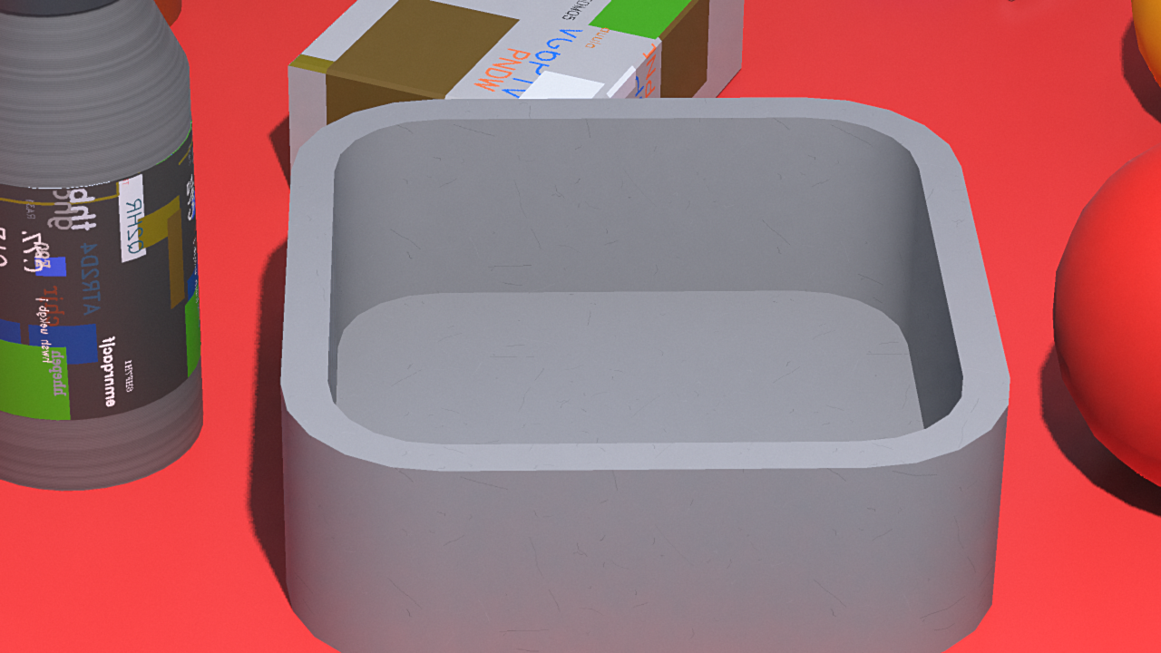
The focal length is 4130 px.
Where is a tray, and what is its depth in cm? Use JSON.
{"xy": [638, 338], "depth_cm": 77.1}
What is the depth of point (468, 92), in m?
0.80
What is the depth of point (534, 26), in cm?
82.1
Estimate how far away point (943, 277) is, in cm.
71.9
